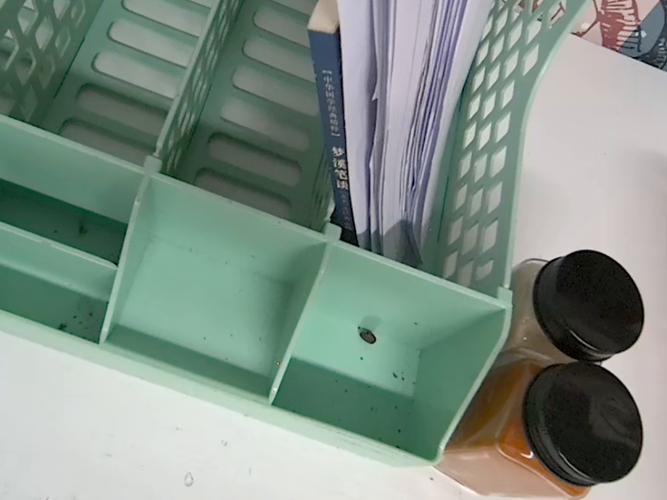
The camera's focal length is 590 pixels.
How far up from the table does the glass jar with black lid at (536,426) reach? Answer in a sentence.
It stands 105 mm high.
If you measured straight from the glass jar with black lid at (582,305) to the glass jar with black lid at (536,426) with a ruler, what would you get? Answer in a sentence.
The distance is about 52 mm.
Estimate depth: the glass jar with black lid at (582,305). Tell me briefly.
242 mm, roughly.
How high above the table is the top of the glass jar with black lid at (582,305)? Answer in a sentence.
It reaches 106 mm.
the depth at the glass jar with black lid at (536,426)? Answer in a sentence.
Its depth is about 226 mm.
